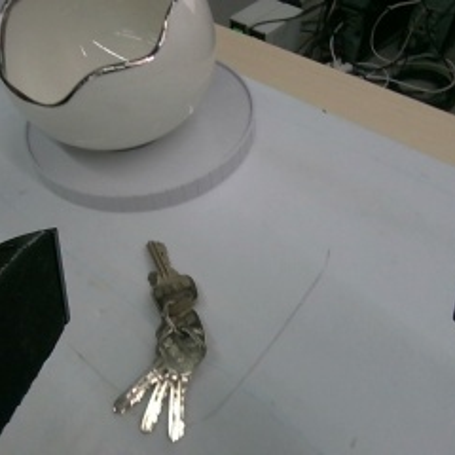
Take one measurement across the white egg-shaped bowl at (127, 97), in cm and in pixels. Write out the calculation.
Actual size ≈ 12.2 cm
Edges: (0, 75), (209, 75)
Size in the image = 209 − 0 = 209 px
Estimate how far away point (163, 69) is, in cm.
21.7
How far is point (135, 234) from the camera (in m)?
0.252
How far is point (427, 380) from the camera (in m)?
0.192
